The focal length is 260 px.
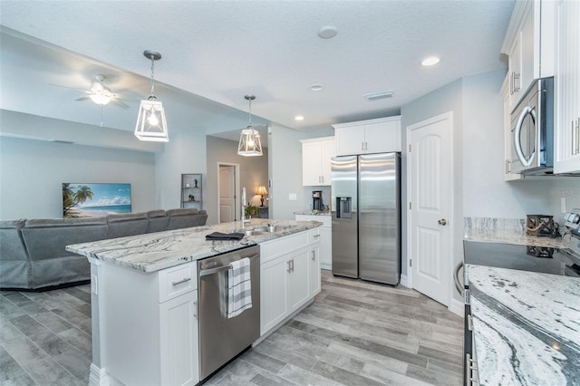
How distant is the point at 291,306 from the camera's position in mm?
2674

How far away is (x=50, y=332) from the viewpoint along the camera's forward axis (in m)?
2.54

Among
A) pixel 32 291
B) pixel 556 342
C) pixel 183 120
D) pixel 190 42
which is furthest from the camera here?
pixel 183 120

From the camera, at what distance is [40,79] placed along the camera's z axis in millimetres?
3527

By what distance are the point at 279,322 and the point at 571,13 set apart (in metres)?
2.73

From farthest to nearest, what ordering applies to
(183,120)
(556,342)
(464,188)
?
(183,120) → (464,188) → (556,342)

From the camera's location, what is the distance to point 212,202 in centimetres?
646

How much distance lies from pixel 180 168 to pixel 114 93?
2789mm

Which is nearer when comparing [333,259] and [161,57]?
[161,57]

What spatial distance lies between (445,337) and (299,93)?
2914 millimetres

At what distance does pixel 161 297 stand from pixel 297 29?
198 centimetres

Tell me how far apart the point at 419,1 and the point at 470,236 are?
190 centimetres

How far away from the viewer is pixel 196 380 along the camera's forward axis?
1720 mm

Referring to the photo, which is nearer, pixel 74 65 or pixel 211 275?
pixel 211 275

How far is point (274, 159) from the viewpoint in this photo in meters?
4.98

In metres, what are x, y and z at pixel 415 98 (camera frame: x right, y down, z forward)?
(1.61, -1.21, 3.40)

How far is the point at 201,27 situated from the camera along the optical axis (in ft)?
6.12

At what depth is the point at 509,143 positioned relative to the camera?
7.26 ft

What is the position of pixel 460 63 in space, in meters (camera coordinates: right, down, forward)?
(1.59, -1.20, 2.46)

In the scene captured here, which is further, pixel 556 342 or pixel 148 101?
pixel 148 101

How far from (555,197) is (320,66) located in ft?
7.87

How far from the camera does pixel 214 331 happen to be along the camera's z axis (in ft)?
6.02

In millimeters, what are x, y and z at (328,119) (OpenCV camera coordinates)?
(637, -1222, 4383)
